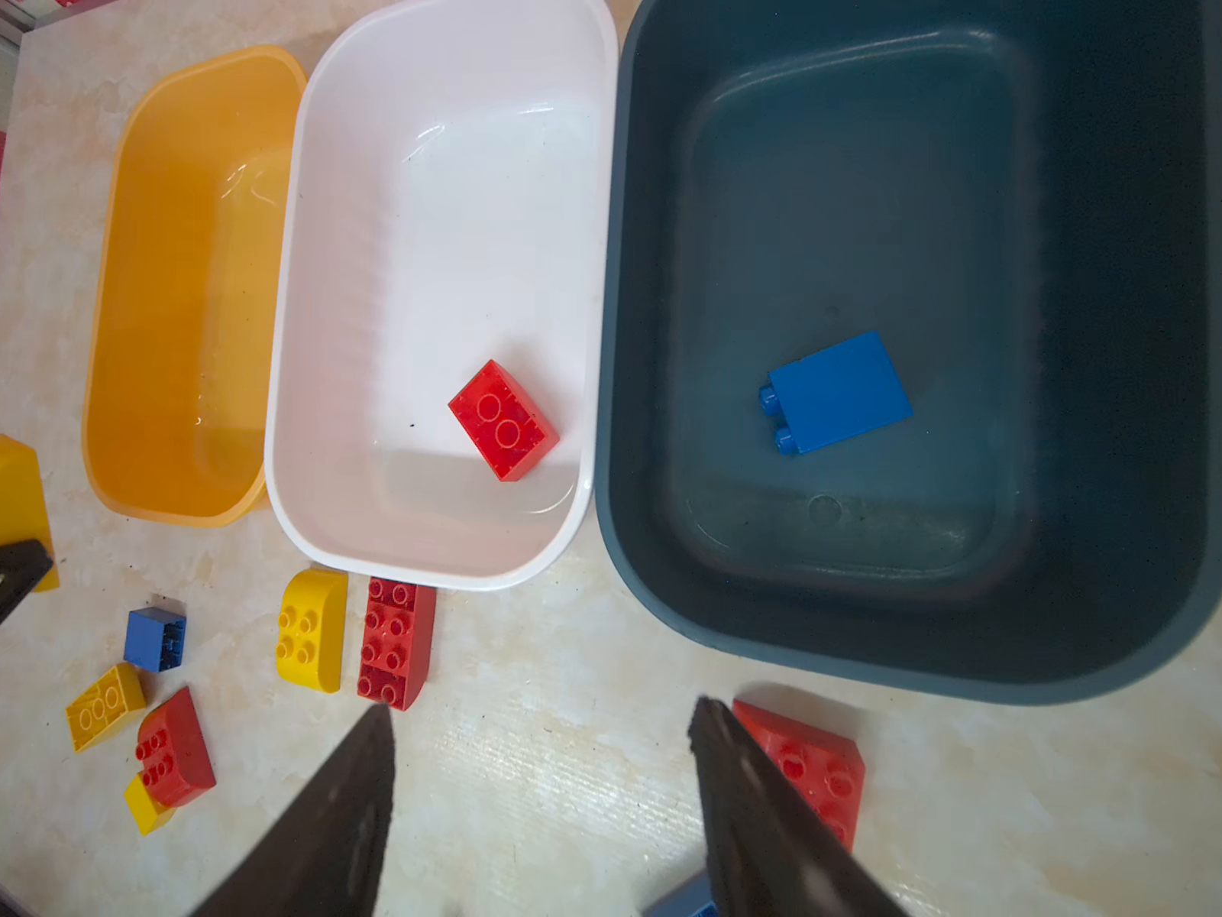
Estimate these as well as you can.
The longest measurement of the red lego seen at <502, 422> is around 0.050 m.
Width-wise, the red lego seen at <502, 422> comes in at 0.036 m.
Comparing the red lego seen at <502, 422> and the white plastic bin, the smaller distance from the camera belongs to the red lego.
